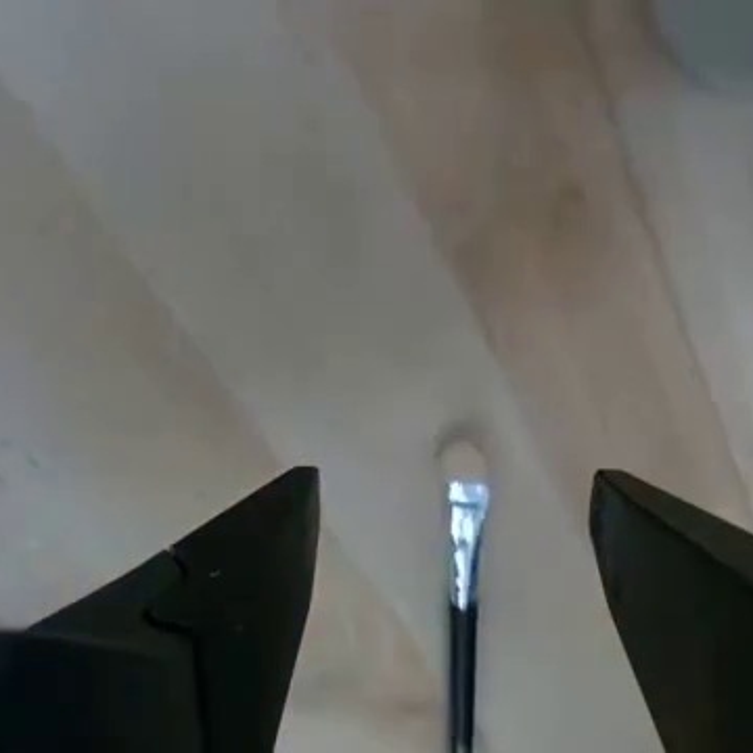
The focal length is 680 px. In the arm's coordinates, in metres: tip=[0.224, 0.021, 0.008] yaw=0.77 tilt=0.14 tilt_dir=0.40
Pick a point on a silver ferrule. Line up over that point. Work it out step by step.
Silver ferrule: pixel (469, 494)
Where the gripper would land: (432, 427)
Error right in the image ≈ 0.007 m
Error up in the image ≈ -0.015 m
Image right, in the arm's axes = (cos(yaw), sin(yaw)) = (cos(0.77), sin(0.77)) = (0.718, 0.696)
Image up, in the arm's axes = (-sin(yaw), cos(yaw)) = (-0.696, 0.718)
Move = error right × image right + error up × image up = 0.007 × (0.718, 0.696) + (-0.015) × (-0.696, 0.718) = (0.015, -0.006) m
Goal = tip + move = (0.224, 0.021) + (0.015, -0.006) = (0.239, 0.015) m
Distance to move = √(0.015² + (-0.006)²) = 0.016 m
Lined up before moving (within 0.02 m)? 0.016 < 0.02, so yes
